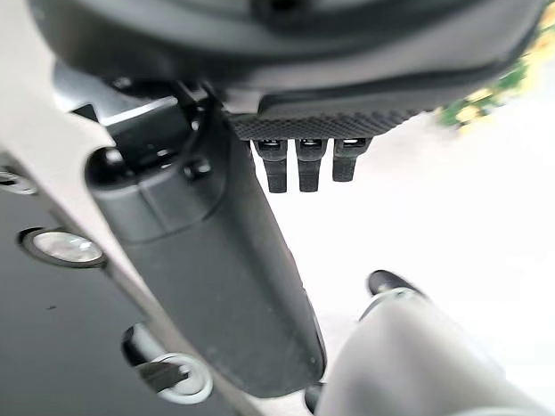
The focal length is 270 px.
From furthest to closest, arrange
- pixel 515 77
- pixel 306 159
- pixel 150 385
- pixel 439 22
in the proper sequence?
pixel 150 385, pixel 515 77, pixel 306 159, pixel 439 22

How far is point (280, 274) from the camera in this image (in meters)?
0.067

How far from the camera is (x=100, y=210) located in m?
0.051

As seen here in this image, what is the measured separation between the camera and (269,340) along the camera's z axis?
69 mm

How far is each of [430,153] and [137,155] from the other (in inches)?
20.98

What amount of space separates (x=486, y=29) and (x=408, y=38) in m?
0.014

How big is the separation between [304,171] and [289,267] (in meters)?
0.108

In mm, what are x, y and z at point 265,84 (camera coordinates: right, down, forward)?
(-2, -24, 53)

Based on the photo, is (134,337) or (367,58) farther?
(134,337)

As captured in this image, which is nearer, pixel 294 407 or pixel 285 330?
pixel 285 330

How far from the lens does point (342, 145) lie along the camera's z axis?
13.1cm

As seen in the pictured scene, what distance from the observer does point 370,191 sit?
0.514m

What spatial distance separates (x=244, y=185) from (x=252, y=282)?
22 mm

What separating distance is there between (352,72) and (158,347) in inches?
26.46

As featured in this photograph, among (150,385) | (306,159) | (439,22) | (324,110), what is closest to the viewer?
(439,22)

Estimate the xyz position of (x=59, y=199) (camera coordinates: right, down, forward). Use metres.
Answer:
(-0.685, -0.025, 0.836)

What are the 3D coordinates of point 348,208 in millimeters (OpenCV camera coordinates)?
(139, 2, 524)

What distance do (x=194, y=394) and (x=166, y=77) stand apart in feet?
2.045

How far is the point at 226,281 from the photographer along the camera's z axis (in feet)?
0.194

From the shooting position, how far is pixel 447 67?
0.167ft

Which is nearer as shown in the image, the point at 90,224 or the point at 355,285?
the point at 355,285

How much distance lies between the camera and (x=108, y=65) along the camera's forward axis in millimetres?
47

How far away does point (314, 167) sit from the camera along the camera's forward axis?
0.548ft
